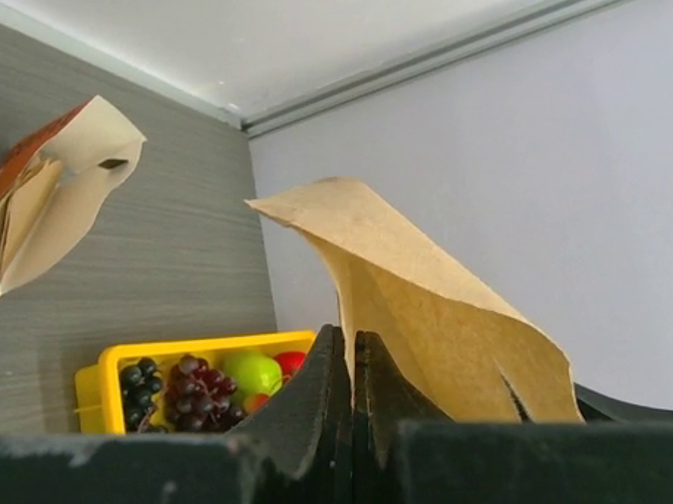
The spot at 380,290 and the spot at 156,19 differ in depth, and the closer of them is the spot at 380,290.
Along the camera's viewing axis, the spot at 263,153 is 94.1 cm out.
Depth-wise, of the spot at 466,192 and the spot at 530,378, the nearer is the spot at 530,378.
The distance from the camera to the spot at 216,374 comes out to 63.7 cm.
From the viewpoint of this photo, the spot at 450,21 is 76.1 cm away.
In the real scene, the spot at 450,21 and the spot at 216,374 are separated by 53.7 cm, point to point.
Measured point to point, the spot at 263,153 and the spot at 380,290 are 81.9 cm apart.
